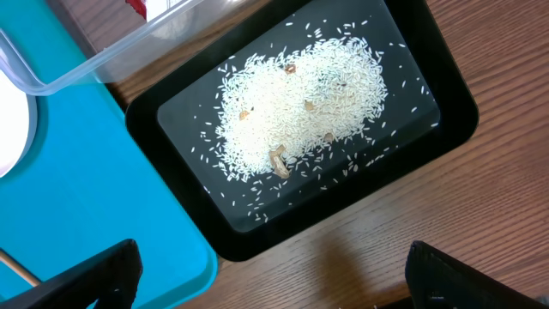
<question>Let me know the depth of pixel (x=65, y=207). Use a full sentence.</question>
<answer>The range from the camera to pixel (x=65, y=207) is 321 millimeters.</answer>
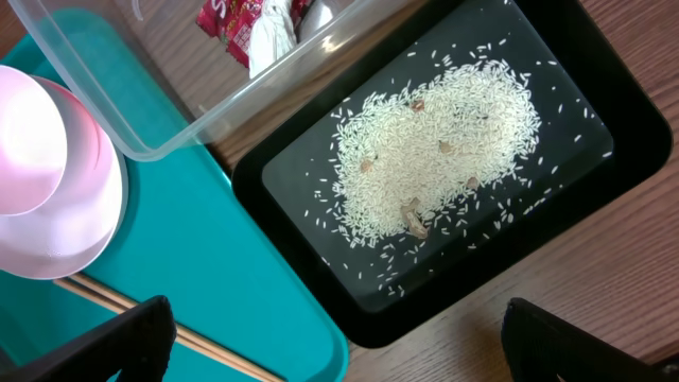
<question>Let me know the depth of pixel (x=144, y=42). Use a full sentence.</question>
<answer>The range from the camera to pixel (x=144, y=42) is 303 millimeters.</answer>
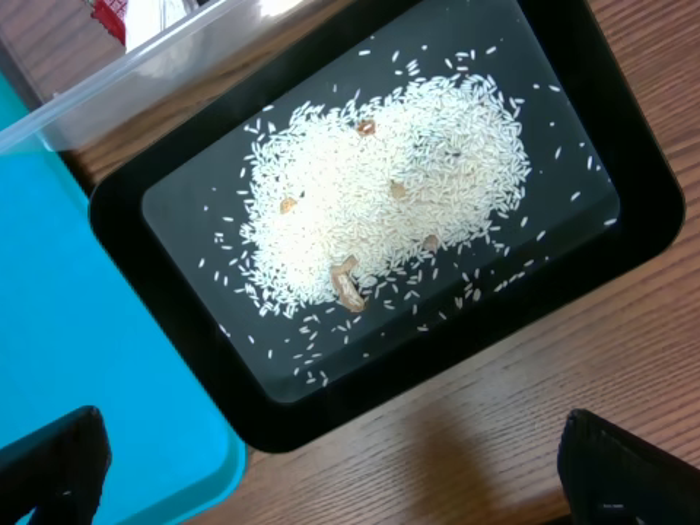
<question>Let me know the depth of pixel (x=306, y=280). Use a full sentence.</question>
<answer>The range from the camera to pixel (x=306, y=280) is 296 millimeters.</answer>
